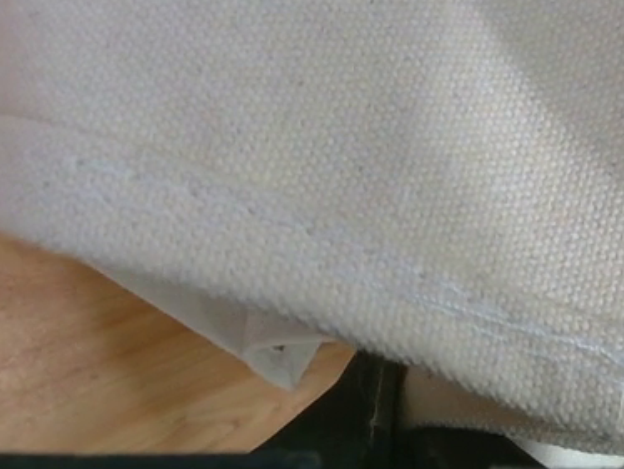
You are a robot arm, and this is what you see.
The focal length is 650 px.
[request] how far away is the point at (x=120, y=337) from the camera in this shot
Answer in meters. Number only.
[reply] 0.218
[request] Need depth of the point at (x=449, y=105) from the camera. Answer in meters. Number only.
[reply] 0.086
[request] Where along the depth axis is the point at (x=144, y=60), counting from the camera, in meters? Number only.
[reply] 0.090
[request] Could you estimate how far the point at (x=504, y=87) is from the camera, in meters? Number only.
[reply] 0.087
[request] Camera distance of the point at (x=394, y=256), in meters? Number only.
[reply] 0.081
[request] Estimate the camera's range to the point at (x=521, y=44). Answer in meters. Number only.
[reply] 0.088
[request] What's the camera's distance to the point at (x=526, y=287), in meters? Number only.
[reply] 0.079
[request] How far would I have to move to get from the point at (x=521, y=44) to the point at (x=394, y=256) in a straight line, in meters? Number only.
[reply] 0.035
